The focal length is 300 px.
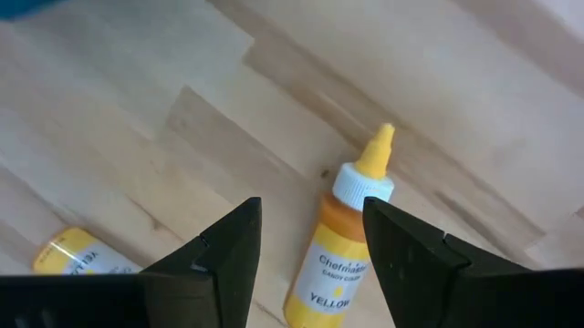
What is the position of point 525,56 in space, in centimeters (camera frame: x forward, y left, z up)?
(13.5, -10.7, 4.8)

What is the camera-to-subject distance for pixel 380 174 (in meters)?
0.14

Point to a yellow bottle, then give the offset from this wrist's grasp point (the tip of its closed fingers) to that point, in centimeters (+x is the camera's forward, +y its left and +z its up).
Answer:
[339, 239], offset (3.2, -1.3, -1.8)

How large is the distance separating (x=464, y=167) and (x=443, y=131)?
2.2 cm

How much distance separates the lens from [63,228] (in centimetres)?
21.8

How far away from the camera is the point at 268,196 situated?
0.588ft

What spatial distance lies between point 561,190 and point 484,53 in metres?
0.08

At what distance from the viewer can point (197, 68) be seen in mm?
165

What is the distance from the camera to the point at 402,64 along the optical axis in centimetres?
14.6

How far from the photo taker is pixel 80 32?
0.17m

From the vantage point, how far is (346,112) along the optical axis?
157mm

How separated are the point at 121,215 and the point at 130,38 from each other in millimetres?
116

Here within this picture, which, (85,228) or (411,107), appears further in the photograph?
(85,228)

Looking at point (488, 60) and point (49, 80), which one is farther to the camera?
point (49, 80)

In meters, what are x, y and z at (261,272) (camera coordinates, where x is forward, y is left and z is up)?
(0.197, 0.020, -0.073)

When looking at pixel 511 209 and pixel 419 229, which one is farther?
pixel 511 209

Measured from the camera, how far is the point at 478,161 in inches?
5.99

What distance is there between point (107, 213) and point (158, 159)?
0.06m
